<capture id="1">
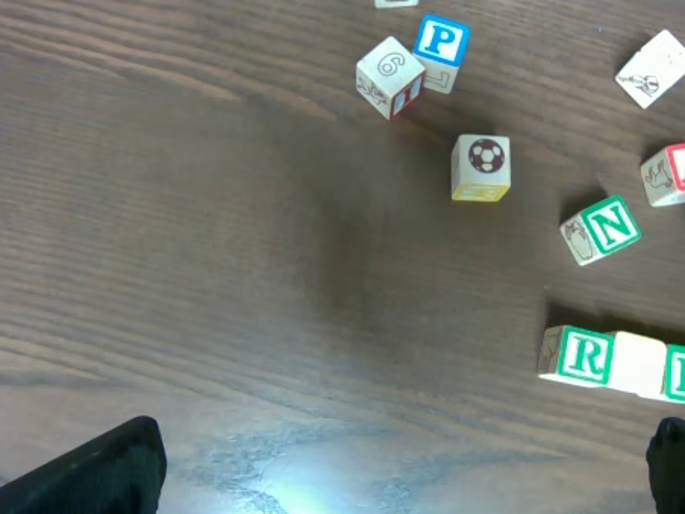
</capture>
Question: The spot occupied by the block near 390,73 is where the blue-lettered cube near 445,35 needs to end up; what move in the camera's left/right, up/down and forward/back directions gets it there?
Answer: 3.3 centimeters left, 2.6 centimeters down, 0.8 centimeters back

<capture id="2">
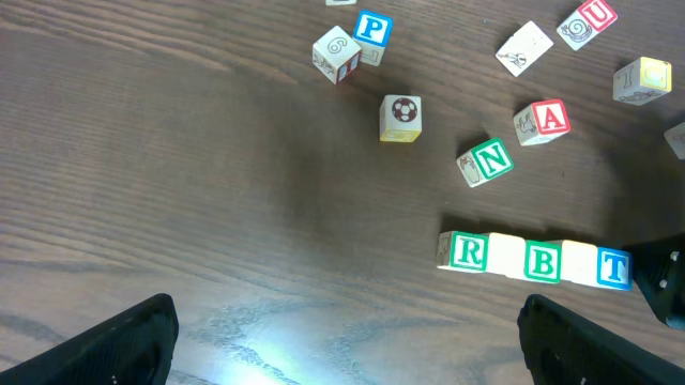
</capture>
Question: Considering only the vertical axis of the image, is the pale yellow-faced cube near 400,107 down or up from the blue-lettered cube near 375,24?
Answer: Down

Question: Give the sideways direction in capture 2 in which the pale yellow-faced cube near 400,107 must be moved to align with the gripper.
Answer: Left

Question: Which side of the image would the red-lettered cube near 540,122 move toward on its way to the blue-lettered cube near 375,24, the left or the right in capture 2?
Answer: Left

